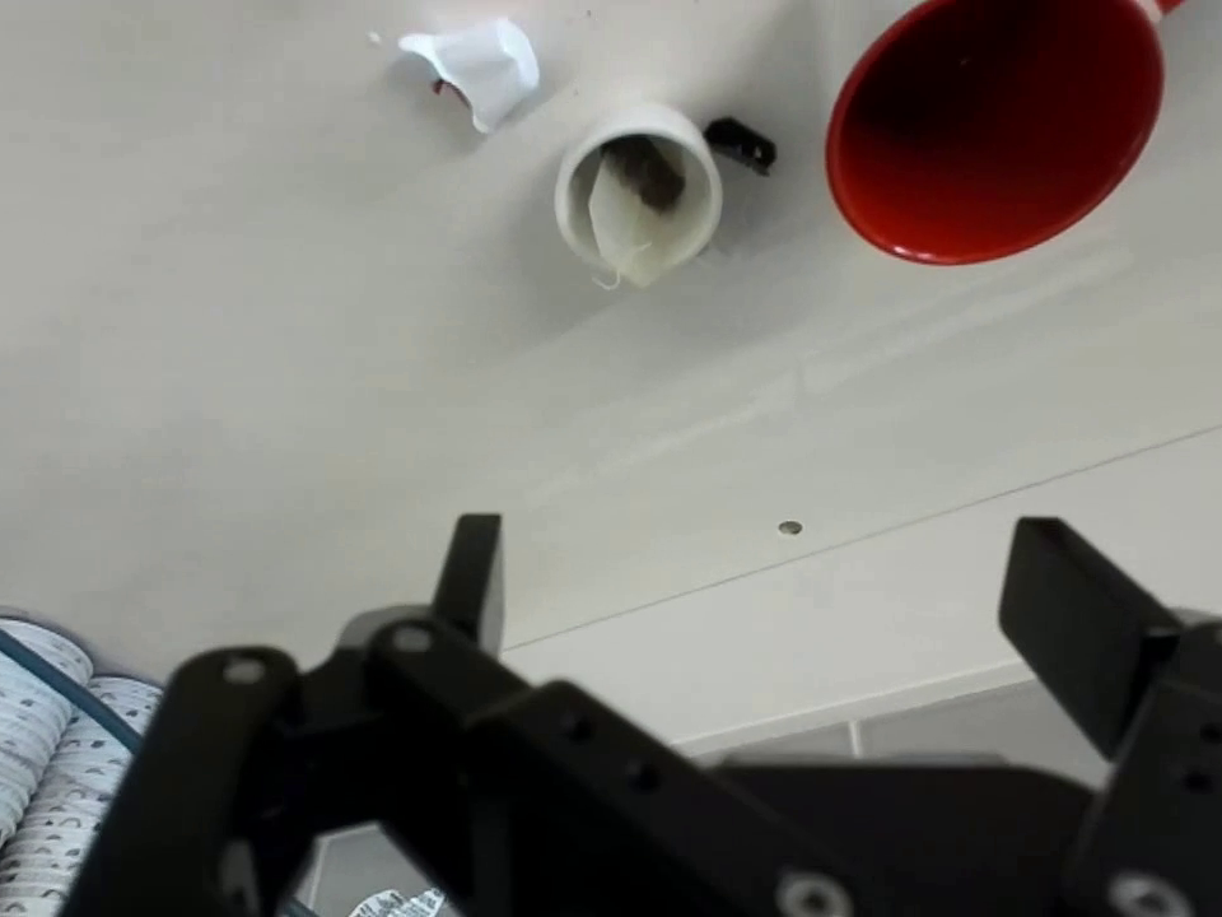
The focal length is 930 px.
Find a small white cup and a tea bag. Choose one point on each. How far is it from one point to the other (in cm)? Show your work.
Small white cup: at (703, 210), depth ~ 35.6 cm
Tea bag: at (626, 228), depth ~ 36.5 cm
Gap across the image ~ 2.9 cm
Depth gap = 36.5 - 35.6 = 0.9 cm
Total distance = sqrt(gap across the image**2 + depth gap**2) = sqrt(2.9**2 + 0.9**2) = 3.0 cm
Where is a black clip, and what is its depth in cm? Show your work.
Position in the image: (740, 143)
Edges: (708, 125), (775, 162)
Size in pixels = sqrt((775 - 708)**2 + (162 - 125)**2) = 77 px
Actual size ~ 3.2 cm
Distance from the camera = focal length * actual size / size in pixels = 930 * 3.2 / 77 = 38.6 cm
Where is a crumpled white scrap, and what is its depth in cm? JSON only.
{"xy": [486, 68], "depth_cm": 34.4}
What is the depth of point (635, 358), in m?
0.473
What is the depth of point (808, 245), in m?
0.418
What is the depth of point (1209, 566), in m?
0.460
